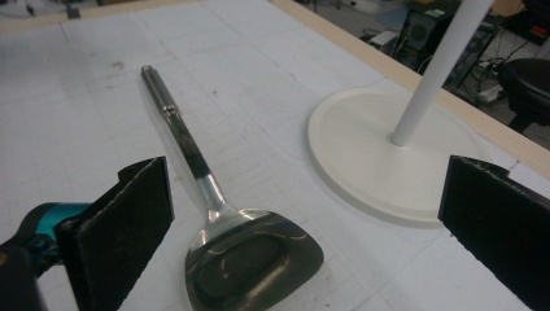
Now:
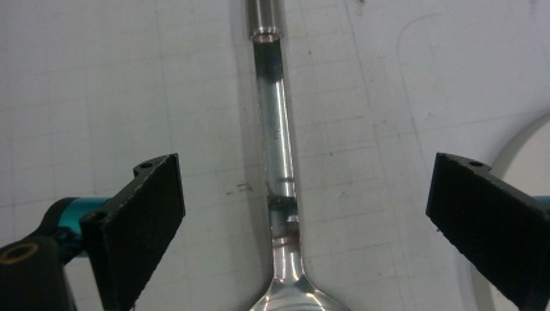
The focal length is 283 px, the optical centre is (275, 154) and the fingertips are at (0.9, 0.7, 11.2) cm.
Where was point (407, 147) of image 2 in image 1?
[261, 136]
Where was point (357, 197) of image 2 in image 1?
[243, 163]
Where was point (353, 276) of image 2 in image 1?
[258, 197]
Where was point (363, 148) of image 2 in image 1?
[238, 143]
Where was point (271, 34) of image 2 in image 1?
[172, 109]
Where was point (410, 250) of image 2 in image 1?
[283, 177]
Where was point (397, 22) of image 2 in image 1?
[235, 95]
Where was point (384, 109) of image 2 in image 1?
[243, 126]
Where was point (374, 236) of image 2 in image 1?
[260, 177]
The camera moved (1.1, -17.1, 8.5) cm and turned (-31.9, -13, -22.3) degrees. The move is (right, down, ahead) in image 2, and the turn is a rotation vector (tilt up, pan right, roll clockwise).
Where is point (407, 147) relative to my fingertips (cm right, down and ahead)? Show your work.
Same point in image 1: (261, 136)
Lens distortion: small
Corrected for the turn = (261, 136) rotated by (31.9, 13, 22.3) degrees = (377, -37)
Disparity in y = -37 − 147 = -184 px
Pixels from centre = -37 − 154 = -191 px
Depth = (focal length × move down − pixels from centre × move ahead) ÷ disparity = (283 × (-17.1) − (-191) × 8.5) ÷ (-184) = (-4839.3 − (-1623.5)) ÷ (-184) = -3215.8 ÷ (-184) = 17.5 cm
Right of the camera ≈ 8.3 cm
Down from the camera ≈ -0.5 cm
From the fingertips = (right, down, depth) − fingertips = (8.3, -0.5, 17.5) − (0.9, 0.7, 11.2) = (7.4, -1.2, 6.3) cm
Is that point where the fingertips would close? no
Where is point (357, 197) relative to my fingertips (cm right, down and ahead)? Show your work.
Same point in image 1: (243, 163)
Lens distortion: small
Corrected for the turn = (243, 163) rotated by (31.9, 13, 22.3) degrees = (341, -8)
Disparity in y = -8 − 197 = -205 px
Pixels from centre = -8 − 154 = -162 px
Depth = (focal length × move down − pixels from centre × move ahead) ÷ disparity = (283 × (-17.1) − (-162) × 8.5) ÷ (-205) = (-4839.3 − (-1377)) ÷ (-205) = -3462.3 ÷ (-205) = 16.9 cm
Right of the camera = (x − centre x) × depth ÷ focal length = (357 − 275) × 16.9 ÷ 283 = 4.9 cm
Down from the camera = (y − centre y) × depth ÷ focal length = (197 − 154) × 16.9 ÷ 283 = 2.6 cm
From the fingertips = (right, down, depth) − fingertips = (4.9, 2.6, 16.9) − (0.9, 0.7, 11.2) = (4.0, 1.9, 5.7) cm
Is that point where the fingertips would close? no
